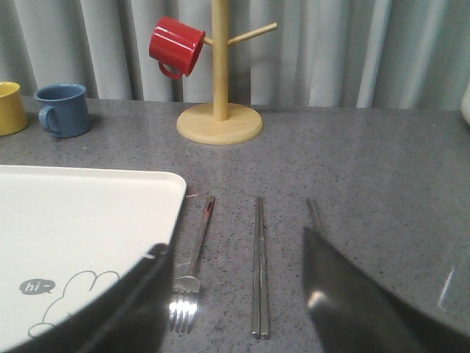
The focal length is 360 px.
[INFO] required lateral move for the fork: left
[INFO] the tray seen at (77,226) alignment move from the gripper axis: left 17.9 cm, down 13.3 cm
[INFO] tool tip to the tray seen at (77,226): 34.3 cm
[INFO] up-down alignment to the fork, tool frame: down 15.2 cm
